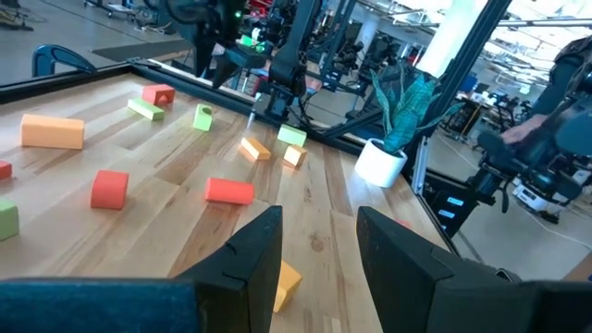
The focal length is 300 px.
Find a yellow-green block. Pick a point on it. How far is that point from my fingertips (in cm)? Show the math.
Where the fingertips would meet: at (325, 221), depth: about 11.0 cm
Yellow-green block: at (290, 134), depth: about 68.8 cm
Forward = object depth - fingertip depth = 68.8 - 11.0 = 57.8 cm
Right of the fingertips: about -2.6 cm
Down from the fingertips: about -9.8 cm
Total distance = sqrt(forward^2 + right^2 + down^2) = sqrt(57.8^2 + (-2.6)^2 + (-9.8)^2) = 58.7 cm
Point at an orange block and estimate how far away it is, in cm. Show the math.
Position in the image: (48, 132)
Edge pixels: (51, 147), (53, 117)
Size in the image = sqrt((53 - 51)^2 + (147 - 117)^2) = 30 px
Physical size: about 3.8 cm
Distance = focal length * physical size / size in the image = 300 * 3.8 / 30 = 38.0 cm
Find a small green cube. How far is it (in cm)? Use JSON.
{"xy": [202, 120], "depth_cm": 58.2}
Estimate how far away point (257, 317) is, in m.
0.065
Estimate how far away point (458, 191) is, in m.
0.816
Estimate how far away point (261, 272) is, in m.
0.066
